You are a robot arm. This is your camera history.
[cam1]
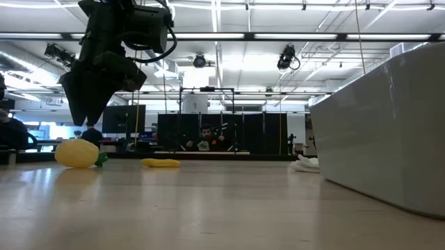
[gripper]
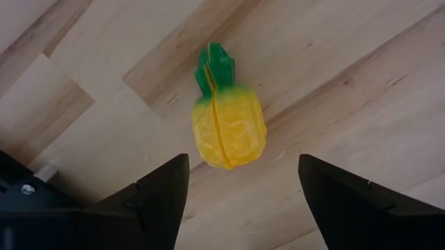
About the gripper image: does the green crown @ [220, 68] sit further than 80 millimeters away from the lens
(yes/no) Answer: Yes
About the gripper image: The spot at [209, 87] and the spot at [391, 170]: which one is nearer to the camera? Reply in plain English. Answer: The spot at [209, 87].
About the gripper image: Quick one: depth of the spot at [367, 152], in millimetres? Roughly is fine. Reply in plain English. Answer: Depth: 193 millimeters.
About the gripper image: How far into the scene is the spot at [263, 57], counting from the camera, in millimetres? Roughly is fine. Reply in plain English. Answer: It's roughly 157 millimeters from the lens.
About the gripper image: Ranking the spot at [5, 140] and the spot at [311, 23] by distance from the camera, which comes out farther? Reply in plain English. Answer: The spot at [5, 140] lies farther out.
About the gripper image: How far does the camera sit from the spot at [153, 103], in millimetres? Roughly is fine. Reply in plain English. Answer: Somewhere near 170 millimeters.
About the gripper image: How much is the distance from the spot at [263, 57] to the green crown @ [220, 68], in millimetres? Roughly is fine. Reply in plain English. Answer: ~40 millimeters
